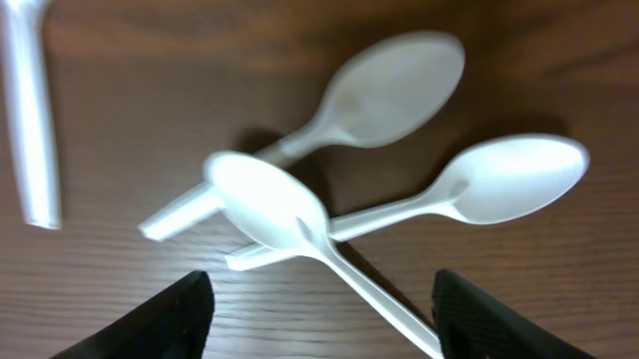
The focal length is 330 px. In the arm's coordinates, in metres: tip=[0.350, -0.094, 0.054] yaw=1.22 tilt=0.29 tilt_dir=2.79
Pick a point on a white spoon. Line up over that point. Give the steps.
White spoon: pixel (274, 208)
Where the gripper would land: (317, 231)
Gap right in the picture ≈ -0.020 m
Gap up in the picture ≈ 0.012 m
Picture right, in the arm's axes = (cos(yaw), sin(yaw)) = (cos(1.22), sin(1.22)) = (0.344, 0.939)
Picture up, in the arm's axes = (-sin(yaw), cos(yaw)) = (-0.939, 0.344)
Move = gap right * picture right + gap up * picture up = -0.020 * (0.344, 0.939) + 0.012 * (-0.939, 0.344) = (-0.018, -0.015) m
Goal = tip + move = (0.350, -0.094) + (-0.018, -0.015) = (0.332, -0.109) m
Length of the move = sqrt((-0.018)^2 + (-0.015)^2) = 0.023 m
Lined up before moving (within 0.02 m)? 0.023 >= 0.02, so no
